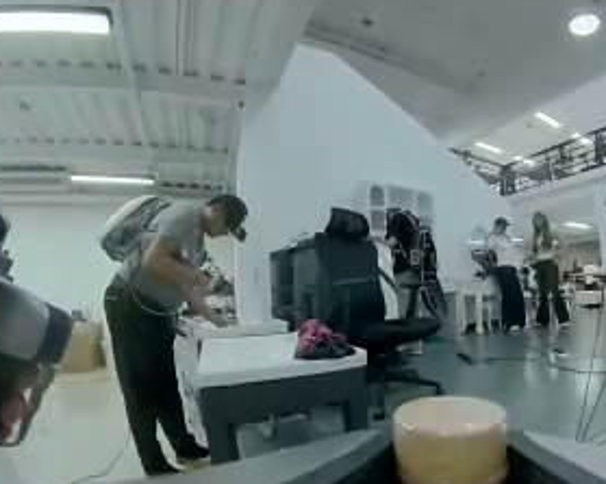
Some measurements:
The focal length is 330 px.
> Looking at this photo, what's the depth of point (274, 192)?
3.154 m
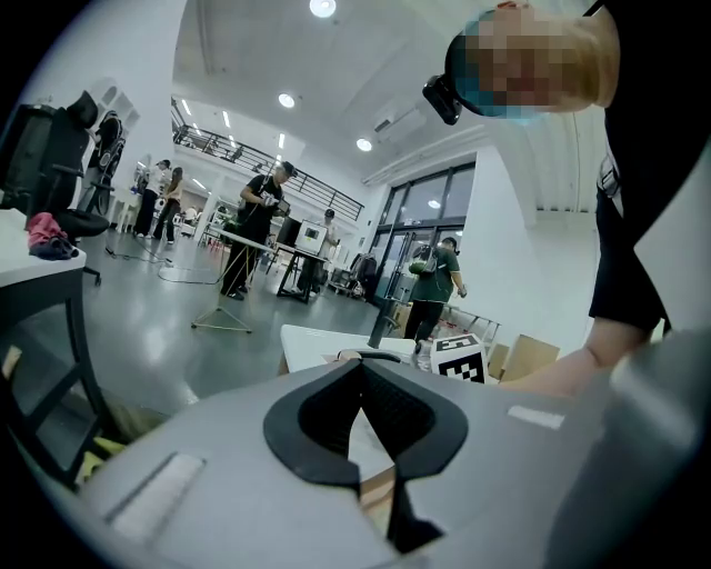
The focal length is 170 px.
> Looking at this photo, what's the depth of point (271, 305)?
1.893 m
